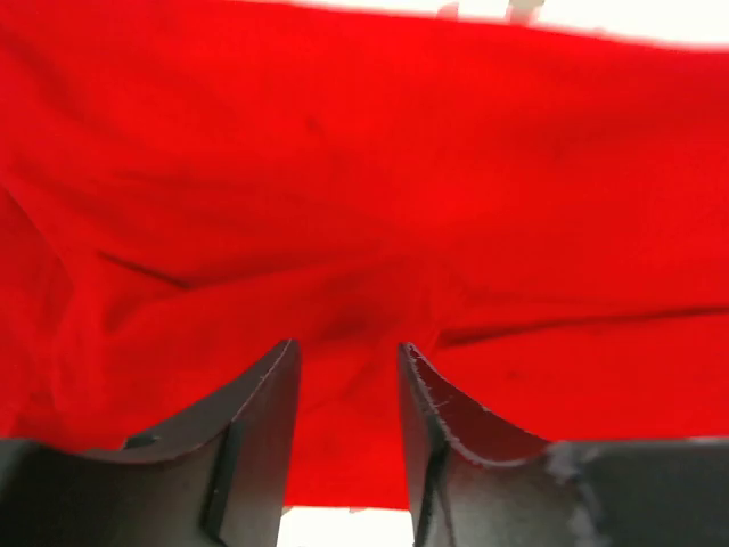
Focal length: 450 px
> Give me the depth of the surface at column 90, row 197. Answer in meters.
I'd say 0.184 meters.
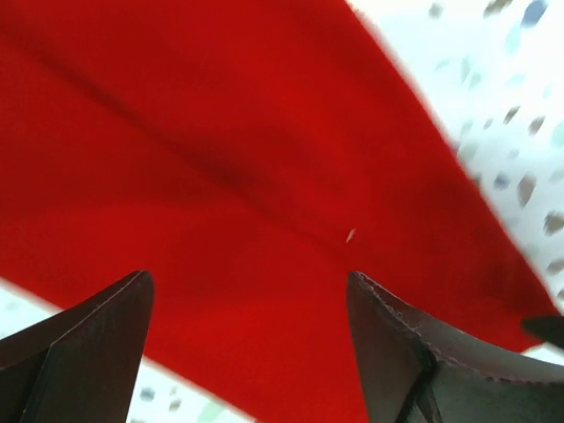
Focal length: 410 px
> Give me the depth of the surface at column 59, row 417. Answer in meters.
I'd say 0.080 meters.
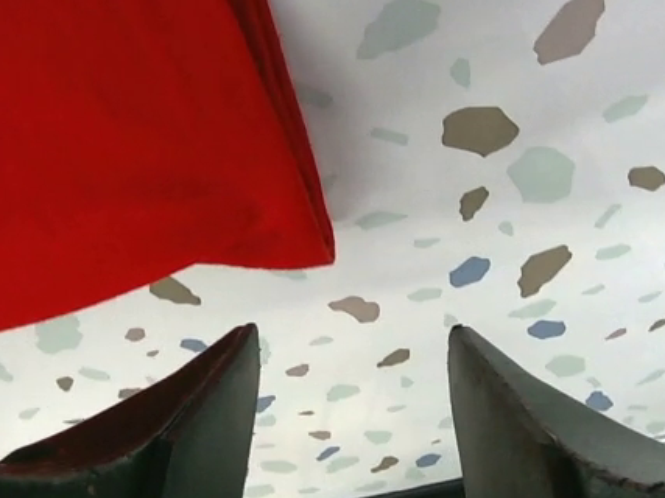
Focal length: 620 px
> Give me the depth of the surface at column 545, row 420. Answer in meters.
I'd say 0.085 meters.
